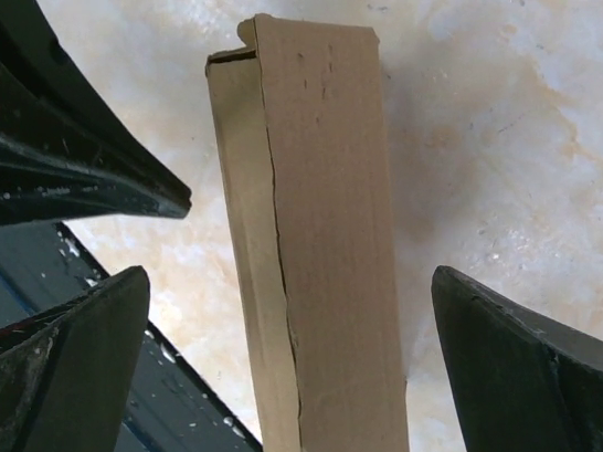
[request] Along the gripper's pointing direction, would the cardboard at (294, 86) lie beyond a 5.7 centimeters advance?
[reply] no
